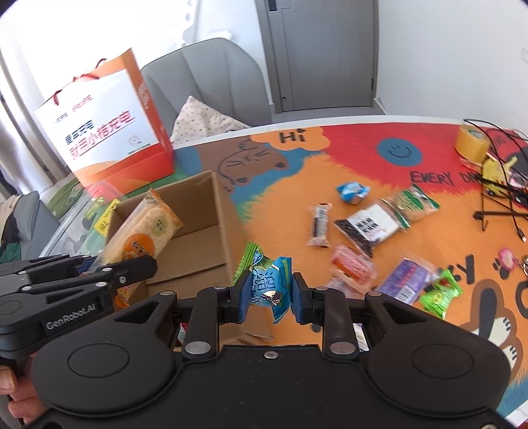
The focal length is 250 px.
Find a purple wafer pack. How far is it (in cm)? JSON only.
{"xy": [409, 277], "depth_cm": 24.3}
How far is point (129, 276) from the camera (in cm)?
15.1
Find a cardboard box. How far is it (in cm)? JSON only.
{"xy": [202, 255], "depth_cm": 33.3}
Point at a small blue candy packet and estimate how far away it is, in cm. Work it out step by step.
Position in the image: (352, 192)
Edge pixels: (347, 203), (356, 181)
Span in pixels = √((356 − 347)² + (203 − 181)²) = 24 px
Physical span ≈ 3.4 cm
Distance from the camera = focal length × physical span / span in pixels = 250 × 3.4 / 24 = 35.4 cm
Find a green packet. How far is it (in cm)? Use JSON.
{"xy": [437, 300], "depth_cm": 22.5}
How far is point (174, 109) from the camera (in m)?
0.768
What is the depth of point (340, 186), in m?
0.372
